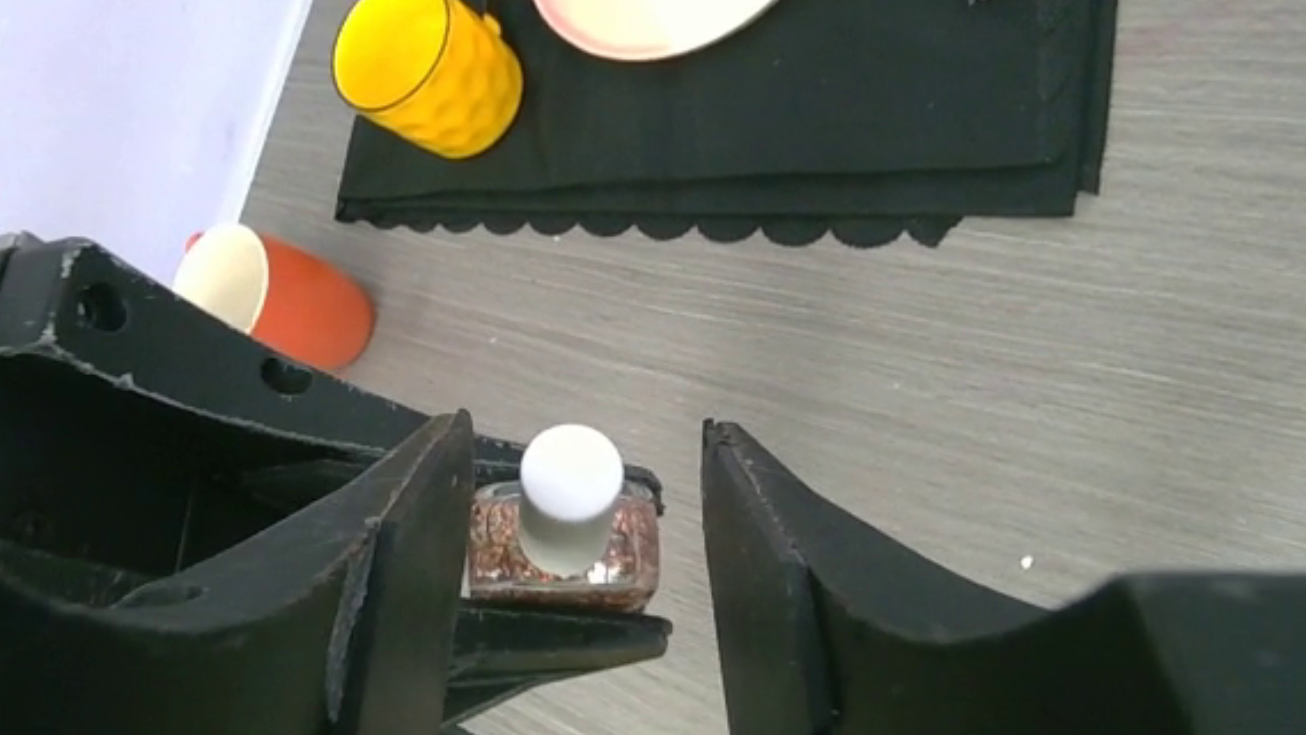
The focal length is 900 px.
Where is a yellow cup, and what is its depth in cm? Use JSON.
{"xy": [428, 72], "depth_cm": 49.6}
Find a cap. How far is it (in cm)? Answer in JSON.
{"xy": [572, 474], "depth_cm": 13.3}
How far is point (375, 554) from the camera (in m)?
0.093
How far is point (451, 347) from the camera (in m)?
0.564
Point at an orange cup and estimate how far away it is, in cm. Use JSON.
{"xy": [255, 281], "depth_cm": 54.0}
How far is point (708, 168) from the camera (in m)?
0.491
